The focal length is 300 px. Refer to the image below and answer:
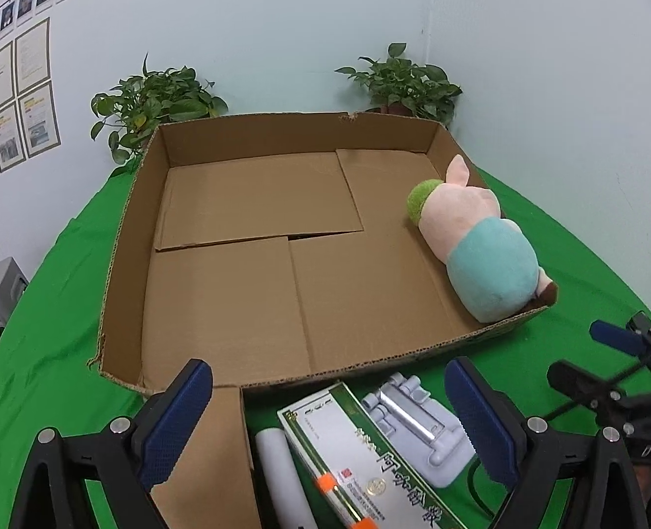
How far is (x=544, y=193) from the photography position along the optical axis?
2.147 feet

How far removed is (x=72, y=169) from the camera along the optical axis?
42.11 inches

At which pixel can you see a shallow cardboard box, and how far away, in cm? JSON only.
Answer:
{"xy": [139, 209], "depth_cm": 32.1}

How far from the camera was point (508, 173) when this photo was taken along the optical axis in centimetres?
78.0

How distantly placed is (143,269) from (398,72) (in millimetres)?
1106

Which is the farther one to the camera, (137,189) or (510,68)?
(510,68)

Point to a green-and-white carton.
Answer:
[376,468]

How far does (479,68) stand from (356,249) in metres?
0.914

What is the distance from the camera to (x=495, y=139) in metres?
0.804

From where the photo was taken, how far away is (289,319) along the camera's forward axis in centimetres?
30.3

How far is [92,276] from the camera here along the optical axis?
39.5 cm

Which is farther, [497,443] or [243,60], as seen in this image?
[243,60]

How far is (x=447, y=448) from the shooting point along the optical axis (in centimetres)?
21.0

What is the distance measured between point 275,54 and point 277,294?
3.886 feet

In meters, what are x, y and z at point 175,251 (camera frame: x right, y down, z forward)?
(-0.182, -0.016, 0.336)

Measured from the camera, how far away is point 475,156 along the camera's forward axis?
91.9 centimetres

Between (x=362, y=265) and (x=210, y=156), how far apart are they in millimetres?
300

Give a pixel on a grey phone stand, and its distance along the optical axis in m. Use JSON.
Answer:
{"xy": [419, 426], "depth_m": 0.228}

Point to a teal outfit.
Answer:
[479,243]

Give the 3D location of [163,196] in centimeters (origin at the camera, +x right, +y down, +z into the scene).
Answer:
(-23.3, -9.9, 38.6)
